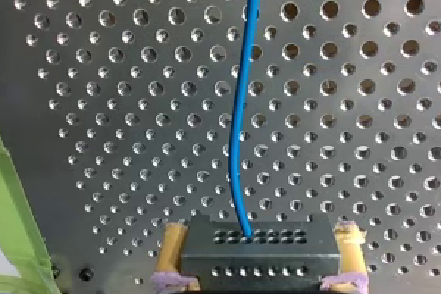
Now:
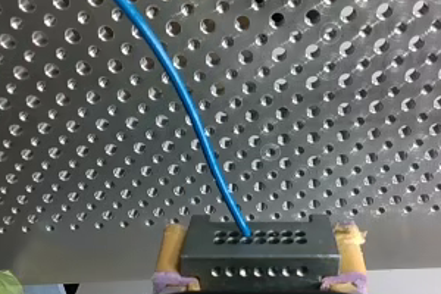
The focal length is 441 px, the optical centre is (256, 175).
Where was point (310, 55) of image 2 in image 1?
out of view
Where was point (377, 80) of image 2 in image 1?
out of view
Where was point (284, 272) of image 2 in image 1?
moved
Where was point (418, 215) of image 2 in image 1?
out of view
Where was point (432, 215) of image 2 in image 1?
out of view
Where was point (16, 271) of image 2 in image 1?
out of view
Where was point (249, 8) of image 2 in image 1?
out of view
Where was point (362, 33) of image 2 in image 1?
out of view
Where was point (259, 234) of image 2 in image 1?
on the gripper
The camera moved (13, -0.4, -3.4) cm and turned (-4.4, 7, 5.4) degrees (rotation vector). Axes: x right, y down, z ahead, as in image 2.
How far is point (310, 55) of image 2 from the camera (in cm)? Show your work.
Same point in image 1: out of view, so can't triangulate
Depth ≈ 26.5 cm
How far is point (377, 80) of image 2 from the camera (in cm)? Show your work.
Same point in image 1: out of view, so can't triangulate
Depth ≈ 27.4 cm
